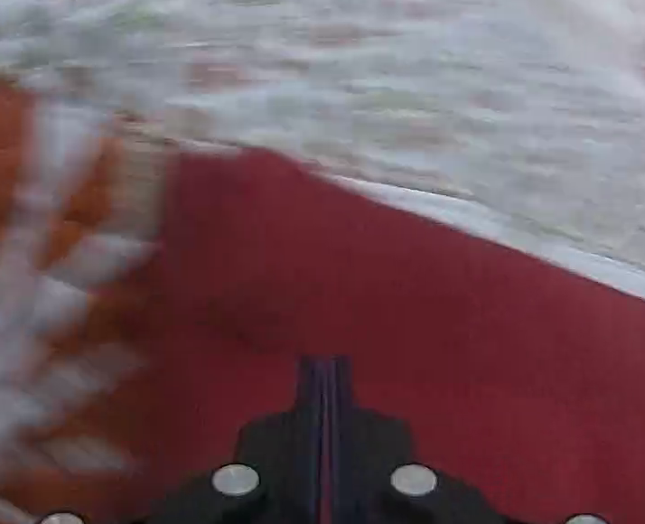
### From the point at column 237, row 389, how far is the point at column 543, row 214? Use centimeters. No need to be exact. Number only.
23

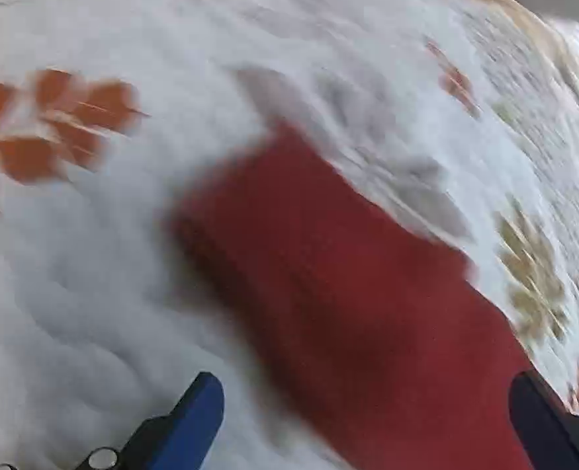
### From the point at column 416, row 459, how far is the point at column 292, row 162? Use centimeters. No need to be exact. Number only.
16

